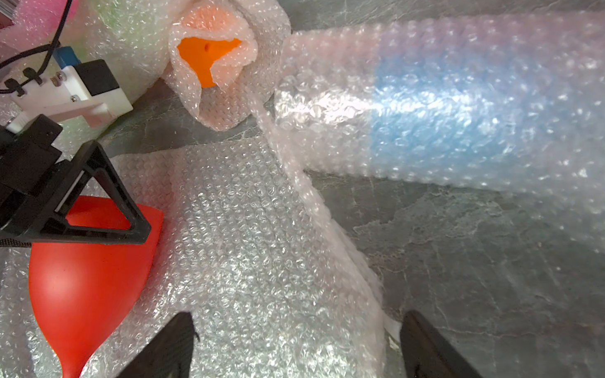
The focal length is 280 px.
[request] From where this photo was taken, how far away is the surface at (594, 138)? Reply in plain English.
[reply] The camera sees the surface at (594, 138) at a depth of 13.3 centimeters.
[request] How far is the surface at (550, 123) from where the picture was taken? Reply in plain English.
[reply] In this image, the depth of the surface at (550, 123) is roughly 13.3 centimeters.
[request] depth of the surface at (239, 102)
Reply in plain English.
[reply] The photo places the surface at (239, 102) at a depth of 28.2 centimeters.
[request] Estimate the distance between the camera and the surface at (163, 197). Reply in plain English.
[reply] The range from the camera to the surface at (163, 197) is 28.0 centimeters.
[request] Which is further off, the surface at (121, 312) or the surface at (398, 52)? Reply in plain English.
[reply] Of the surface at (121, 312) and the surface at (398, 52), the more distant from the viewpoint is the surface at (121, 312).
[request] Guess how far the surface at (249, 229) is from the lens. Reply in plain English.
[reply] From where the picture was taken, the surface at (249, 229) is about 24.0 centimeters away.
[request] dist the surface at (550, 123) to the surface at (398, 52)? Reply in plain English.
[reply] The estimated distance from the surface at (398, 52) to the surface at (550, 123) is 7.7 centimeters.
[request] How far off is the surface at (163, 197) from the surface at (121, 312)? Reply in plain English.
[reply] The vector from the surface at (121, 312) to the surface at (163, 197) has a length of 10.2 centimeters.
